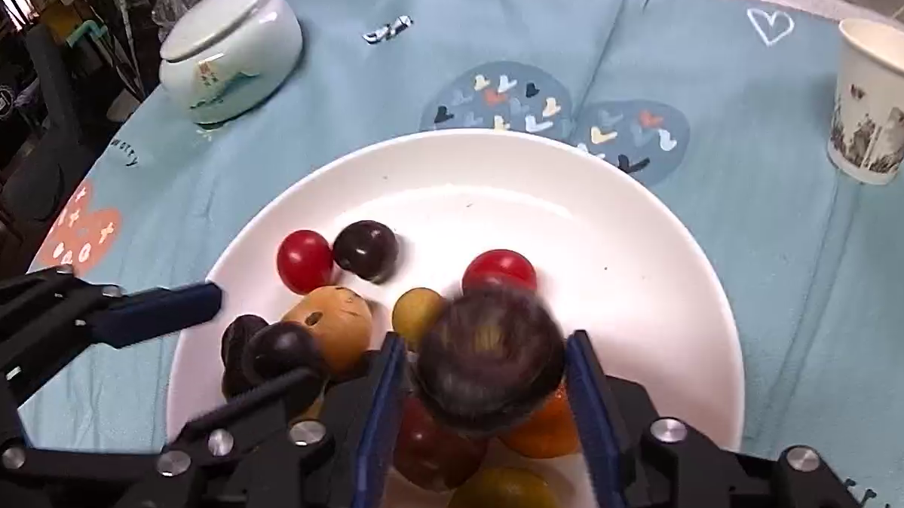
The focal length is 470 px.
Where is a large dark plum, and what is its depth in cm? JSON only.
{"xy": [491, 361], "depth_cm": 10.3}
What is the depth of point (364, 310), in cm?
19.2
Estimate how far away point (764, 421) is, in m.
0.16
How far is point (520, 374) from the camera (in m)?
0.10
